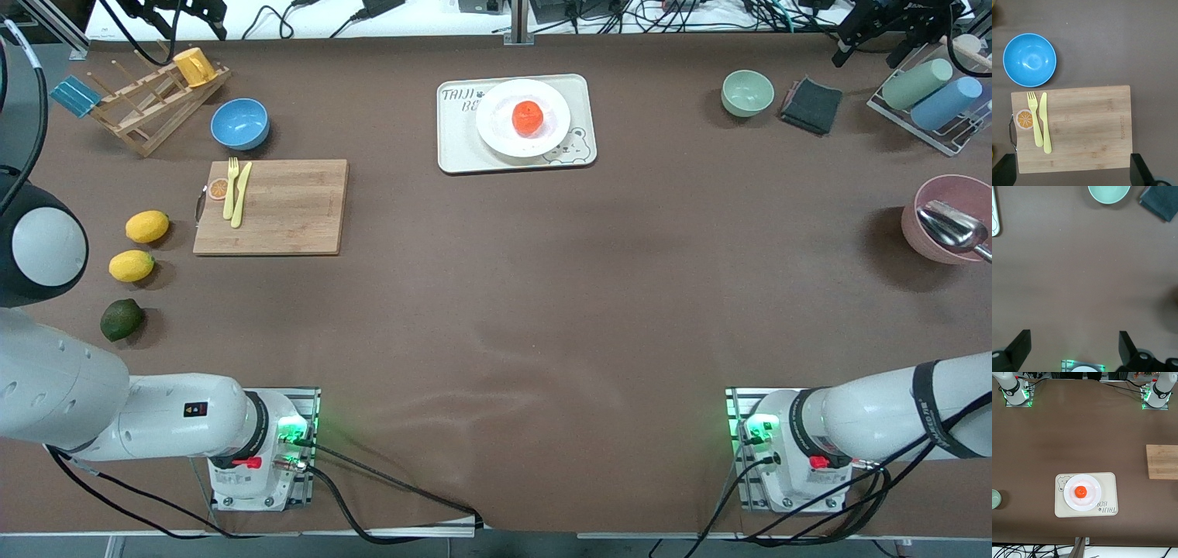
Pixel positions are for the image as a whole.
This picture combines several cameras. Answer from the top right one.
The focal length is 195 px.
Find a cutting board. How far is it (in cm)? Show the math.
Location: (1071, 128)
Edges: (1016, 133), (1131, 126)
Size in the image = √((1131 - 1016)² + (133 - 126)²) = 115 px
Physical size ≈ 32.3 cm
Depth = focal length × physical size / size in the image = 195 × 32.3 / 115 = 54.8 cm
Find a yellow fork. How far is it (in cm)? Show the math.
Location: (1034, 119)
Edges: (1031, 91), (1039, 147)
Size in the image = √((1039 - 1031)² + (147 - 91)²) = 57 px
Physical size ≈ 15.7 cm
Depth = focal length × physical size / size in the image = 195 × 15.7 / 57 = 53.7 cm
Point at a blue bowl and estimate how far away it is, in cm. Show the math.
Location: (1029, 60)
Edges: (1002, 60), (1056, 60)
Size in the image = 1056 - 1002 = 54 px
Physical size ≈ 13.6 cm
Depth = focal length × physical size / size in the image = 195 × 13.6 / 54 = 49.1 cm
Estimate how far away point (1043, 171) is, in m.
0.554
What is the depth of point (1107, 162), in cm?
55.1
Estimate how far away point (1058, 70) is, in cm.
54.1
